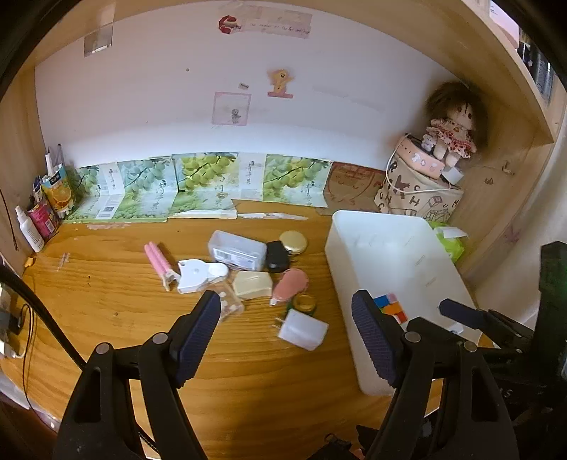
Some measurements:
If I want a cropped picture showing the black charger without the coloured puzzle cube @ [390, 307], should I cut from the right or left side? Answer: Right
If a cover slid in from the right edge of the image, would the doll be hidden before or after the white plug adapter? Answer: Before
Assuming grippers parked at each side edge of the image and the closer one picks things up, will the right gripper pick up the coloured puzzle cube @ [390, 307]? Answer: Yes
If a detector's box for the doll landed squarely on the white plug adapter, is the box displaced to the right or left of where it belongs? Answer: Left
